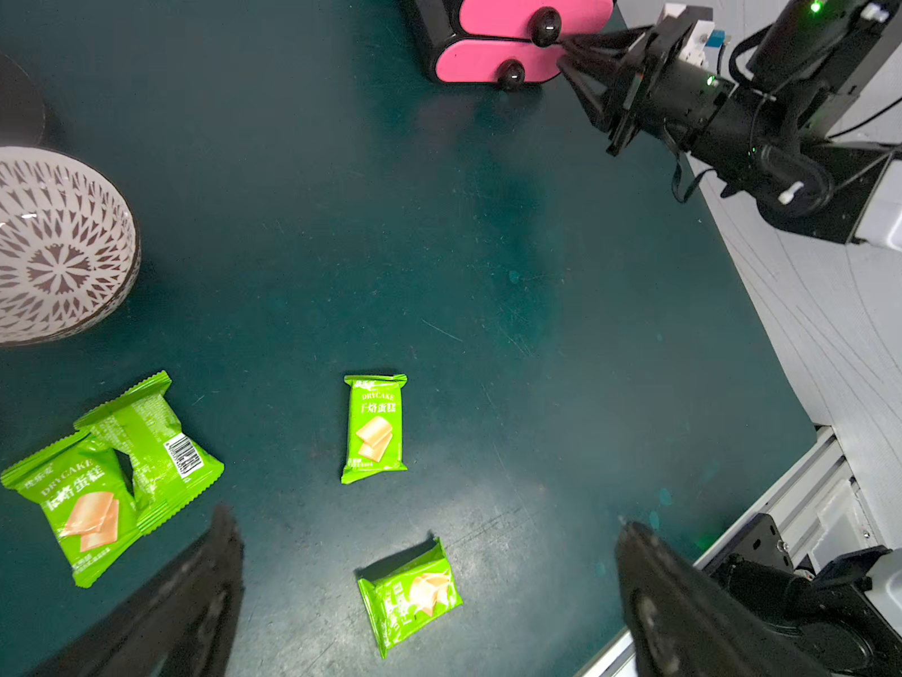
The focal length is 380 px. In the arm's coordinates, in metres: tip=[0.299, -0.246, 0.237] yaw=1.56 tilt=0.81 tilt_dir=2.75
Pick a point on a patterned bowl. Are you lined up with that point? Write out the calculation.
Patterned bowl: pixel (18, 243)
Where the gripper would land if lowered vertically: (327, 473)
Error right in the image ≈ -0.210 m
Error up in the image ≈ 0.140 m
Image right, in the arm's axes = (cos(yaw), sin(yaw)) = (cos(1.56), sin(1.56)) = (0.011, 1.000)
Image up, in the arm's axes = (-sin(yaw), cos(yaw)) = (-1.000, 0.011)
Move = error right * image right + error up * image up = -0.210 * (0.011, 1.000) + 0.140 * (-1.000, 0.011) = (-0.142, -0.208) m
New position = tip + move = (0.299, -0.246) + (-0.142, -0.208) = (0.157, -0.454) m
Length of the move = sqrt((-0.142)^2 + (-0.208)^2) = 0.252 m
Lined up (within 0.02 m)? 0.252 >= 0.02, so no
